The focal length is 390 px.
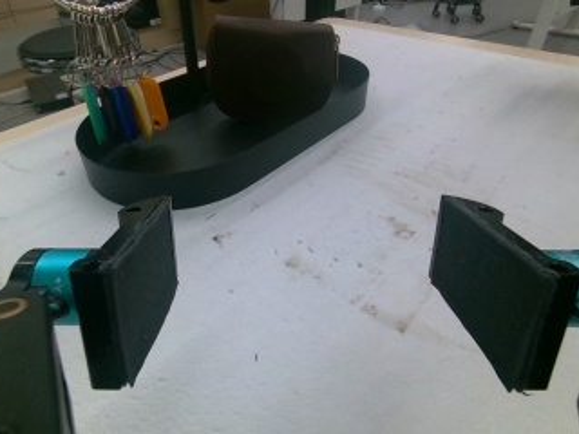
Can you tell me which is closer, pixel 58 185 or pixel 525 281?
pixel 525 281

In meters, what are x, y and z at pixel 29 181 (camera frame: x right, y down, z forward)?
(-0.202, -0.028, 0.295)

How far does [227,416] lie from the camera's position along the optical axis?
16.2 cm

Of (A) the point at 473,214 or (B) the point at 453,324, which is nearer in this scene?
(A) the point at 473,214

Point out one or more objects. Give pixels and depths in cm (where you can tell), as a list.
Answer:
- black oval tray [158,172]
- brown zip pouch [270,67]: 32.3 cm

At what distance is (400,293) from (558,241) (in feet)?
0.37

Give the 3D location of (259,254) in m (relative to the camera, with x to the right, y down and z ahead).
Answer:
(-0.018, 0.022, 0.236)

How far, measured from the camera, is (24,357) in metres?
0.05

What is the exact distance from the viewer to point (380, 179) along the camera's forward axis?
0.973ft

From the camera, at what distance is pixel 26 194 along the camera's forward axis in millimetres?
282

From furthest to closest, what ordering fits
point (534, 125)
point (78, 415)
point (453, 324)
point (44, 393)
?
1. point (534, 125)
2. point (453, 324)
3. point (78, 415)
4. point (44, 393)

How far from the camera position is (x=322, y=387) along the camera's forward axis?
17.3 cm

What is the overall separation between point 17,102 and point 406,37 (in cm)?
209.3

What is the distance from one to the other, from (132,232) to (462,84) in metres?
0.45

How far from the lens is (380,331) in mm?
195

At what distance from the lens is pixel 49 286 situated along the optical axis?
0.08m

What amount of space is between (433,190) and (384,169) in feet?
0.13

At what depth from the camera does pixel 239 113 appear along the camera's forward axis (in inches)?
13.77
